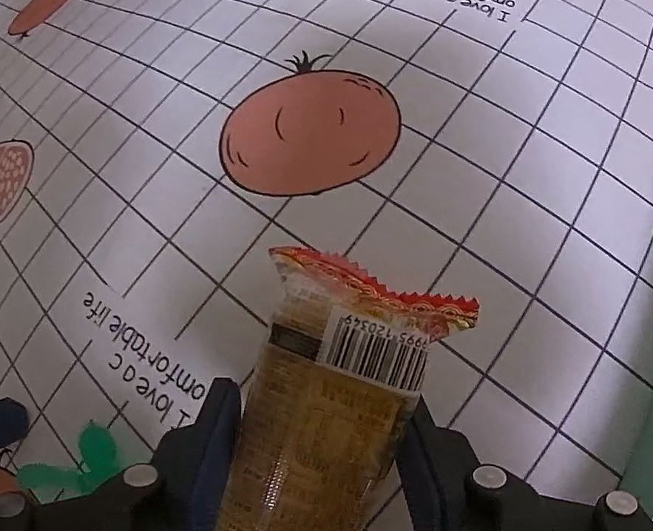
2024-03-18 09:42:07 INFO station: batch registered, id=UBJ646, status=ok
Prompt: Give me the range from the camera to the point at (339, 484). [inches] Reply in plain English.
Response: It's roughly 3.7 inches from the lens.

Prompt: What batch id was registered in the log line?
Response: UBJ646

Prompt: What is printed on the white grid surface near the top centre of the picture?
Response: It is a cartoon drawing of a round, orange-pink fruit or vegetable with a dark tuft on top.

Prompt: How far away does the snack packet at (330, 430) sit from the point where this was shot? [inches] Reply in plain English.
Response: It's 3.8 inches away.

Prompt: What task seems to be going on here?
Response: Gripping a wrapped snack packet

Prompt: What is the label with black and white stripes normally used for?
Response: It is a barcode, normally scanned to identify a product, such as at a shop checkout.

